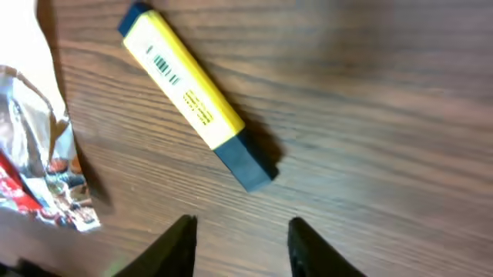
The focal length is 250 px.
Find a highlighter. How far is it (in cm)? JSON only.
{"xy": [185, 91], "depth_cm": 13.2}
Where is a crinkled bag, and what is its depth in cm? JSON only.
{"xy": [38, 154], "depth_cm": 19.0}
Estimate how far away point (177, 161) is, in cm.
17.9
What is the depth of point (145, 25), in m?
0.125
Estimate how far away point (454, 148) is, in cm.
11.4
